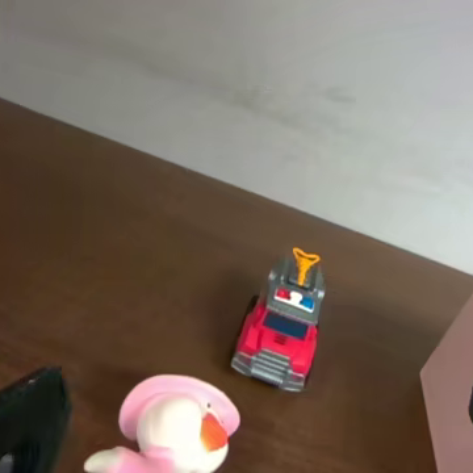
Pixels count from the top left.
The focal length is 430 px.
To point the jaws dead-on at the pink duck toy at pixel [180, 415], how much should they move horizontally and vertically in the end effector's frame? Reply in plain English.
The sideways and vertical offset from the gripper's axis to the pink duck toy at pixel [180, 415] is 4.7 centimeters to the left and 10.9 centimeters down.

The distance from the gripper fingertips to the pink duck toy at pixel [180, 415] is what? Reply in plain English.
The straight-line distance between the gripper tips and the pink duck toy at pixel [180, 415] is 14.7 centimeters.

